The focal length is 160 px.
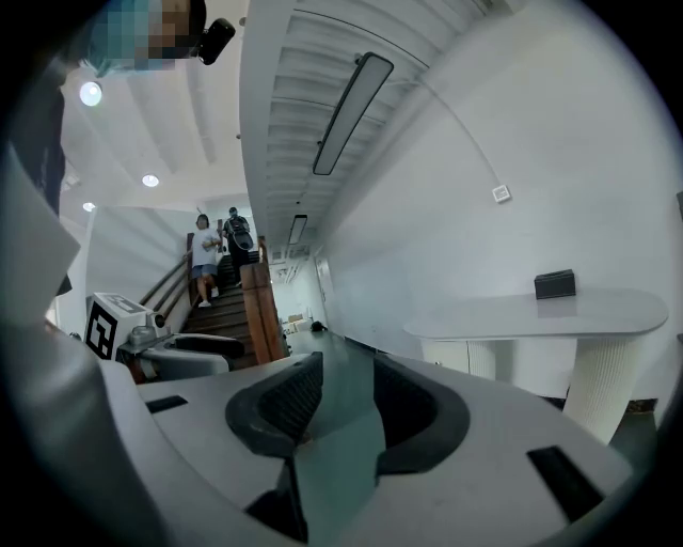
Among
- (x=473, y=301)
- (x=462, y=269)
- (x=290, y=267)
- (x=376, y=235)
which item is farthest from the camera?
(x=290, y=267)

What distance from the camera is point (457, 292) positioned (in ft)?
3.508

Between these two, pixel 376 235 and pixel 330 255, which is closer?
pixel 376 235

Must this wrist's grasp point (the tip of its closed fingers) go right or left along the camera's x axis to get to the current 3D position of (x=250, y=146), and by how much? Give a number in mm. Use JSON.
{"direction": "left", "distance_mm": 852}

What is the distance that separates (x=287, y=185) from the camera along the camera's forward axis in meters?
2.156

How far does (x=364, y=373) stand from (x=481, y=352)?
1.664 meters

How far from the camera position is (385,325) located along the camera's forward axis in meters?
1.995

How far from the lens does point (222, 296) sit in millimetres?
2792

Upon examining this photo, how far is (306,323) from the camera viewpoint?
4885 millimetres

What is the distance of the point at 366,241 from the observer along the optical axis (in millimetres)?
2098

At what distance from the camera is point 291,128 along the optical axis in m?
1.262

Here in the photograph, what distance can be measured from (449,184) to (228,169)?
5816 mm

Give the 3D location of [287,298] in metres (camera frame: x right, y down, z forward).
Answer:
(-1.762, 0.727, 4.819)

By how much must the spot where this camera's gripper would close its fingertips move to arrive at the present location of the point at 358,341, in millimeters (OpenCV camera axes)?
(263, 1182, 2769)

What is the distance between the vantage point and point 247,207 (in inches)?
200.86

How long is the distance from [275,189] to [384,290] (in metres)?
2.151

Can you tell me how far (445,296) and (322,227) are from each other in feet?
9.991

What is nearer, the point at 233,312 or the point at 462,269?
the point at 462,269

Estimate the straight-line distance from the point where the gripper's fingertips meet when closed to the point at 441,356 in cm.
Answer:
81.1

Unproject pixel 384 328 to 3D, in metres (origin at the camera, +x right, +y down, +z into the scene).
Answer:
(0.533, 0.703, 2.033)

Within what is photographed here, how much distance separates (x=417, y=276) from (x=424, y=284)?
0.104 metres

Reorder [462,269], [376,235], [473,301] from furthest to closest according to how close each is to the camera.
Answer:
[376,235]
[462,269]
[473,301]

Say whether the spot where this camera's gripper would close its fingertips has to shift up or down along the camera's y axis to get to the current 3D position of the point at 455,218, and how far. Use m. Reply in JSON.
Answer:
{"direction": "up", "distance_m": 0.462}

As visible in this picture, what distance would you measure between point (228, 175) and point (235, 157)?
76.7 cm

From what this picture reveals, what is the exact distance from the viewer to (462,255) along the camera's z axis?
3.255 ft

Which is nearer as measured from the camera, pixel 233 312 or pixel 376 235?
pixel 376 235

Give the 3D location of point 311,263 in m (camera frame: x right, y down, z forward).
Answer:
(-0.997, -0.356, 4.758)
